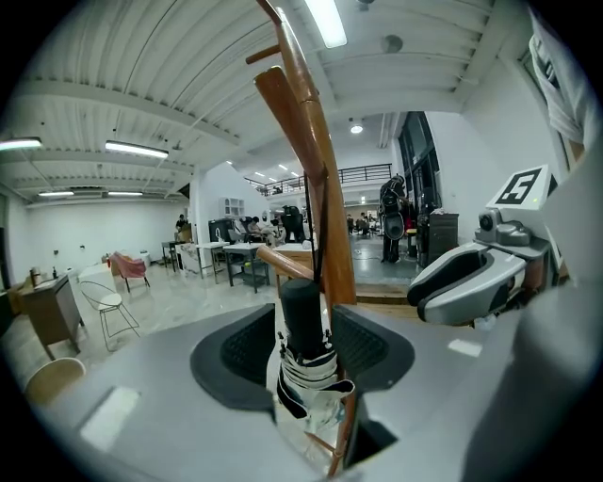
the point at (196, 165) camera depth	2942 millimetres
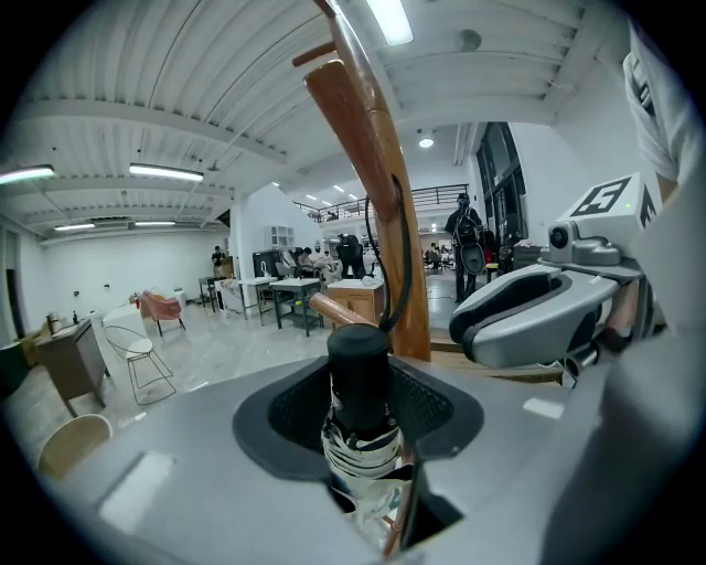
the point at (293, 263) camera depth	3716 millimetres
